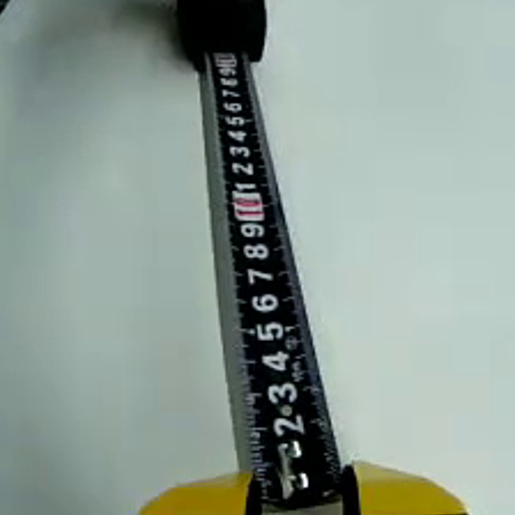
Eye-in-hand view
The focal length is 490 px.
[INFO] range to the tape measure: 13 centimeters
